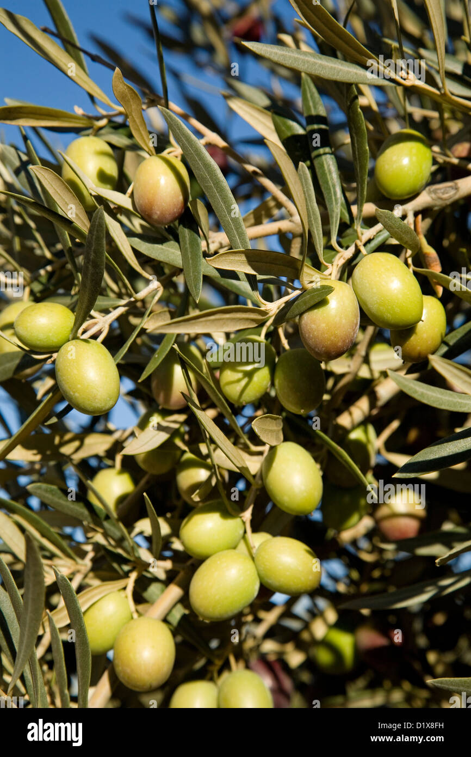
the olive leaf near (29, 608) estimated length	47 mm
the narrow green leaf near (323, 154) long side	52 mm
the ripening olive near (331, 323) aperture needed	16 mm
